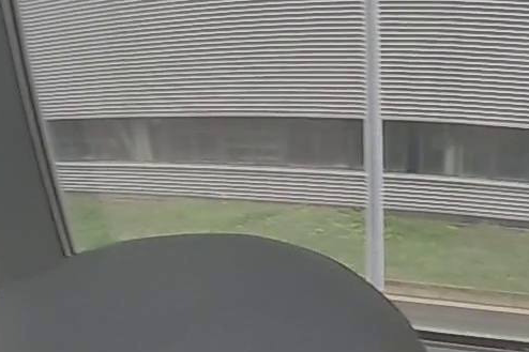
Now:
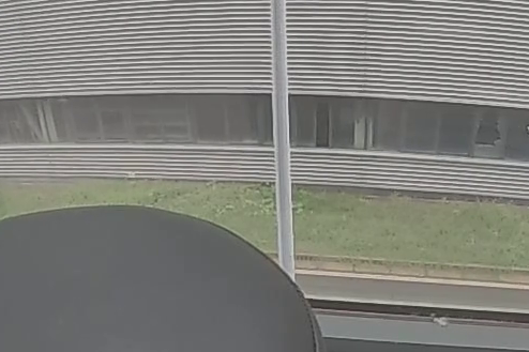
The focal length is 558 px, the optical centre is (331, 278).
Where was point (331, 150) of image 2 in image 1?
[422, 176]
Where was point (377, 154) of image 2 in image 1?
[467, 181]
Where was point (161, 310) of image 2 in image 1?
[271, 339]
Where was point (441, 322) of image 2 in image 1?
out of view
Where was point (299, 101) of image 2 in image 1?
[391, 126]
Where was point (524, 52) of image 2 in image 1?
out of view
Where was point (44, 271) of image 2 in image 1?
[151, 294]
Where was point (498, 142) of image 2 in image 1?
out of view
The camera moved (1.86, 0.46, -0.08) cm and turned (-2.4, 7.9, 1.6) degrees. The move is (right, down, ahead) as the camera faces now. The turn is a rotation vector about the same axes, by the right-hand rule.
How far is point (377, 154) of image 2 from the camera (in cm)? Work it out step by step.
In image 1: (467, 181)
Lens distortion: small
With the camera's turn undone = (467, 181) rotated by (2.4, -7.9, -1.6) degrees = (385, 157)
Shift in x = 385 - 377 = 8 px, too small to triangulate
Depth by eye ≈ 75.2 cm
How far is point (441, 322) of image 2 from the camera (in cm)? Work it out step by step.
In image 1: out of view, so can't triangulate
Depth by eye ≈ 89.8 cm
